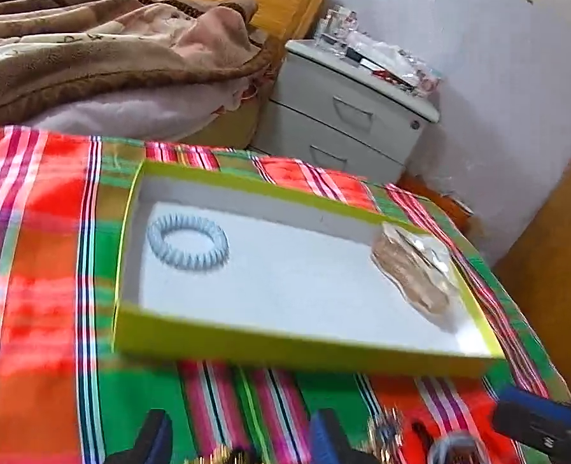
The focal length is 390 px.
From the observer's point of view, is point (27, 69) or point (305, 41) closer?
point (27, 69)

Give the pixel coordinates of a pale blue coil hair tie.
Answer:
(188, 242)

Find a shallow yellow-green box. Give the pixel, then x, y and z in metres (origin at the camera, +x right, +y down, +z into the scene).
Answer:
(296, 349), at (0.006, 0.060, 0.194)

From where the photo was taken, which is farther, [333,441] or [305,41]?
[305,41]

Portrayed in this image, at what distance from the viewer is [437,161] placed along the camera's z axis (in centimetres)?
121.7

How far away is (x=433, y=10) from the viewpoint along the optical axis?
45.65 inches

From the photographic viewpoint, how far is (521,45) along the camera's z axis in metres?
1.115

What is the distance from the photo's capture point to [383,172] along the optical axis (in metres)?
0.978

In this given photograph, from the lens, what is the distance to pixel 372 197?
1.465 ft

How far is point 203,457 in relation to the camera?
0.151 metres

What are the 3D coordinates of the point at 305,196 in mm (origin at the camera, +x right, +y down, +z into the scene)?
(17, -30, 322)

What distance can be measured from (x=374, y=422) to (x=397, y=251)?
15.9cm

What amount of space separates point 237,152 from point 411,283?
21.7 cm

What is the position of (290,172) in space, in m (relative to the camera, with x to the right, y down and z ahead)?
(0.006, -0.062, 0.402)

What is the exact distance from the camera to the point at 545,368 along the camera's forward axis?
0.345 metres

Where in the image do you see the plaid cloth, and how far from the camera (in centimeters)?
[4,339], 15.1 centimeters

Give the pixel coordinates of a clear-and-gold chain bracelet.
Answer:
(385, 432)

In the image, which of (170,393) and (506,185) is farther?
(506,185)

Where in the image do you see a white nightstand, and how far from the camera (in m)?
(347, 110), 0.927 m

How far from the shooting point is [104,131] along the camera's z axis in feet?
1.585

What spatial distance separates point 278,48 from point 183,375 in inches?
36.91

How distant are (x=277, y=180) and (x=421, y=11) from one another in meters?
1.195
